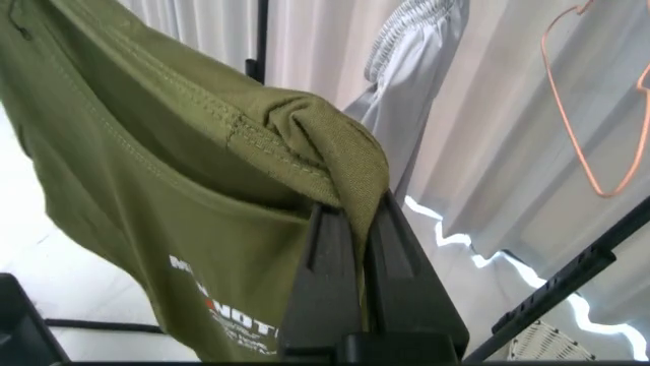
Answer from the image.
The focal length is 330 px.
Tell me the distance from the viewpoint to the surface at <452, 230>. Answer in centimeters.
136.6 centimeters
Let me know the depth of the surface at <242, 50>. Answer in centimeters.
168.4 centimeters
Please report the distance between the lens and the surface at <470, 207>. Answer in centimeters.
127.9 centimeters
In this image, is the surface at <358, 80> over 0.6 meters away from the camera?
Yes
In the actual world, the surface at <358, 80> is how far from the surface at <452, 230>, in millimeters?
745 millimeters
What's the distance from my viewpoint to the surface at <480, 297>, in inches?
48.2 inches
